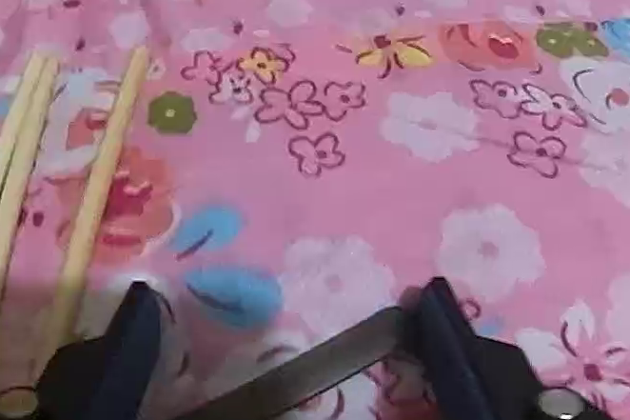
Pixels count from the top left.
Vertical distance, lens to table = 11.9cm
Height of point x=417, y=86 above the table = 0.0cm
